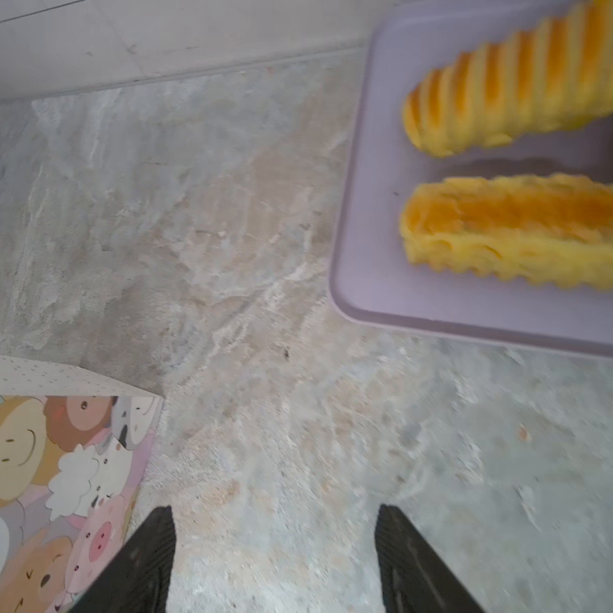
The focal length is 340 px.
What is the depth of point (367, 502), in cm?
25.5
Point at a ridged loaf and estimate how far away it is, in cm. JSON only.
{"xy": [527, 233], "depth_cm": 21.4}
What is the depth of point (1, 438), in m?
0.191
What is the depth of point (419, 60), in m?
0.303
